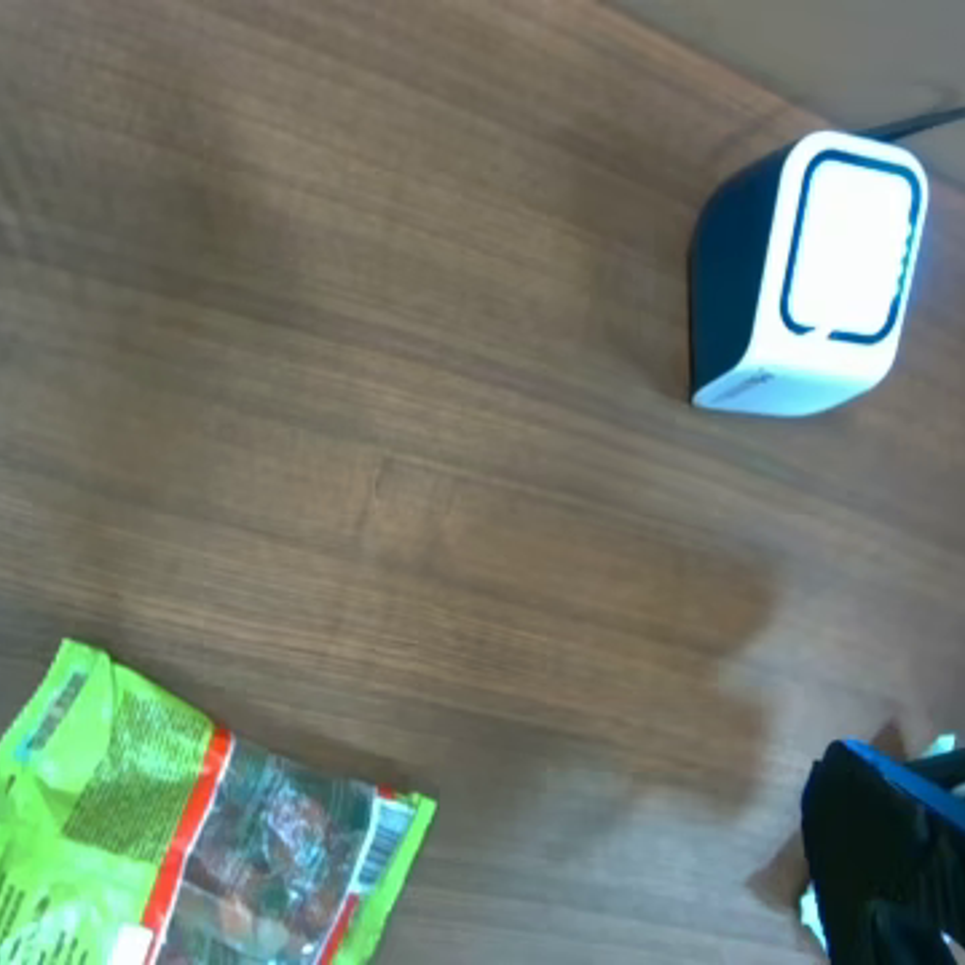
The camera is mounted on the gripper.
If the image were flipped only top to bottom, which side of the barcode near (395, 816) would the green packet near (170, 853) be on, left or right?
left
Splitting the picture with one vertical line so the green packet near (170, 853) and the barcode near (395, 816) land on different sides, which side gets the barcode near (395, 816): right or left?
right
